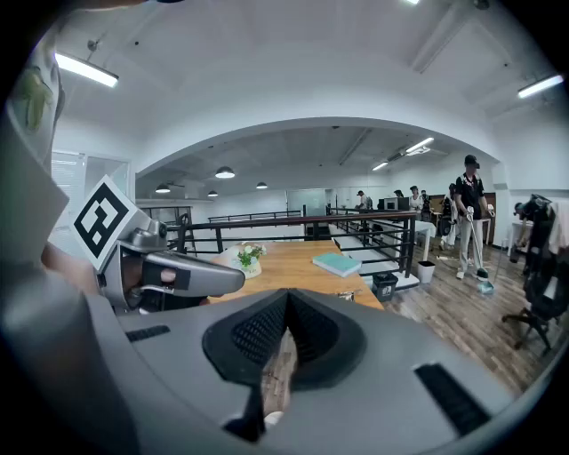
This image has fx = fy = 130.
<question>When you look at this picture and think about how far things are from the camera, which would you say is nearer, the spot at pixel (355, 123) or the spot at pixel (257, 137)? Answer in JSON.</question>
<answer>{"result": "spot at pixel (355, 123)"}</answer>
<question>The spot at pixel (385, 195) is how far from the camera? Report lengths in m. Round it. Answer in JSON.</question>
<answer>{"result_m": 5.3}</answer>
<question>How far away from the viewer does the spot at pixel (401, 155) sit? Report lengths in m. Round it. Answer in JSON.</question>
<answer>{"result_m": 3.3}</answer>
<question>How far off is the spot at pixel (341, 287) from whoever took this picture? Report lengths in m. Round it. Answer in JSON.</question>
<answer>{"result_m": 0.5}</answer>
<question>Estimate the real-world distance between the spot at pixel (355, 123) and the spot at pixel (385, 195). Report lengths in m. Round it. Answer in JSON.</question>
<answer>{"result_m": 5.4}</answer>
